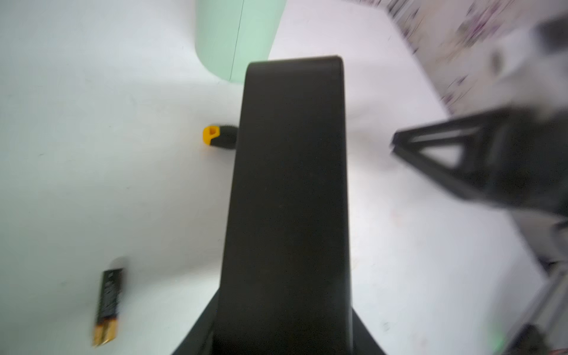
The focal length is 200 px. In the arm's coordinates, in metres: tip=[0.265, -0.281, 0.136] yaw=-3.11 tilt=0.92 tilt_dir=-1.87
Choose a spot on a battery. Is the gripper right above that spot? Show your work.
Battery: at (107, 303)
Going straight down, the gripper lands at: (231, 273)
Error right in the picture: about -0.097 m
Error up in the picture: about -0.018 m
Picture right, in the arm's axes = (cos(yaw), sin(yaw)) = (cos(-3.11), sin(-3.11)) = (-1.000, -0.032)
Picture up, in the arm's axes = (-sin(yaw), cos(yaw)) = (0.032, -1.000)
Move = error right * picture right + error up * picture up = -0.097 * (-1.000, -0.032) + (-0.018) * (0.032, -1.000) = (0.096, 0.021) m
New position = tip + move = (0.265, -0.281) + (0.096, 0.021) = (0.361, -0.260) m
Length of the move = sqrt(0.096^2 + 0.021^2) = 0.098 m
Lined up (within 0.02 m)? 0.098 >= 0.02, so no
